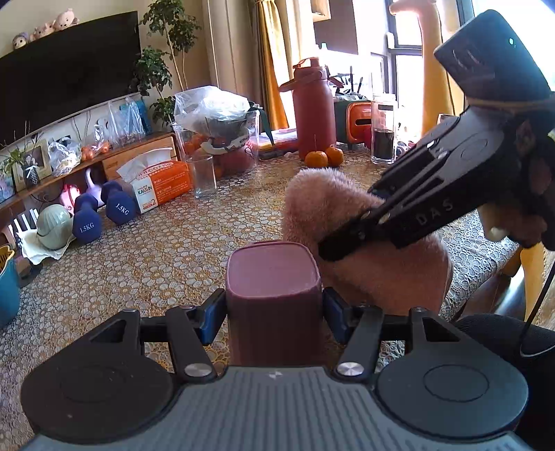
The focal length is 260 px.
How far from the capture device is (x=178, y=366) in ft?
0.20

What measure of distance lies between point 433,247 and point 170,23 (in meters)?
2.02

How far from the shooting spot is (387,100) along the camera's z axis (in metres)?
0.51

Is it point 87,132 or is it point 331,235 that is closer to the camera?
point 331,235

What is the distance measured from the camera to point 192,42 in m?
1.44

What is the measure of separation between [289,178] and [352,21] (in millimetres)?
2408

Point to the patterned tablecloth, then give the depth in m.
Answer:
(156, 253), 0.358 m

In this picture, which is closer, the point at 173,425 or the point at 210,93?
the point at 173,425

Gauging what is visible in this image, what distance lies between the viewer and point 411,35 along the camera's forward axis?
2.02 metres

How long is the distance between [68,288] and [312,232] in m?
0.37

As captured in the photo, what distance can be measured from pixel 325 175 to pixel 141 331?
14.4 cm

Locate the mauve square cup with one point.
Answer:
[273, 284]

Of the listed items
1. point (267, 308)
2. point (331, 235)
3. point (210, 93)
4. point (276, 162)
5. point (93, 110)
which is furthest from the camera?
point (93, 110)

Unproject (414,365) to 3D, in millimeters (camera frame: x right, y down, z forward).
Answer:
(38, 36, 56)

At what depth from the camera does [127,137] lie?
147.2 cm

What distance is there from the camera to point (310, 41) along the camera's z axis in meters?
1.54

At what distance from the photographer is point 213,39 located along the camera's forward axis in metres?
1.44

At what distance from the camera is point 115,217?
0.43 meters

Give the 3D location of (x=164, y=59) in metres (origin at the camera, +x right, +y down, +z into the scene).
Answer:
(-0.781, -1.217, 1.430)
